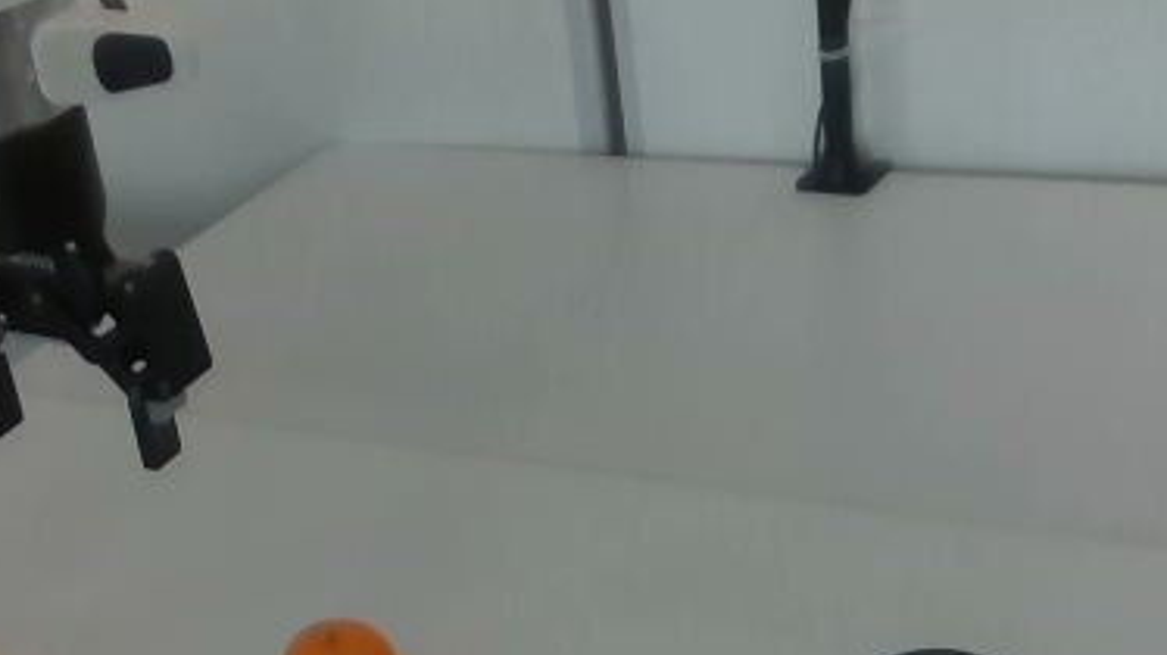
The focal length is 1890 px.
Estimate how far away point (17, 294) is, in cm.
84.5
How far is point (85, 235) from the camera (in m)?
0.818
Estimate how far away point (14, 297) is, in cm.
84.7
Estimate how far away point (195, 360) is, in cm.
84.6
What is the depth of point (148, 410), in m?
0.858
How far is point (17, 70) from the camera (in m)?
0.759
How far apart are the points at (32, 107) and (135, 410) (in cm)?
14.6
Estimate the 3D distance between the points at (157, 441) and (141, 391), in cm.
3.0
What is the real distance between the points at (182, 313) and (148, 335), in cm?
2.0
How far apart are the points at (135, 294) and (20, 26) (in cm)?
11.9
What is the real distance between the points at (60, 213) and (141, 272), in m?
0.041
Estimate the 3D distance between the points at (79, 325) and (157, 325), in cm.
4.0
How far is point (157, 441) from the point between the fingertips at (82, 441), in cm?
5.4
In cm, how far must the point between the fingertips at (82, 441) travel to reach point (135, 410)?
5.8
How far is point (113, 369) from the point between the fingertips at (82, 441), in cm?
6.8
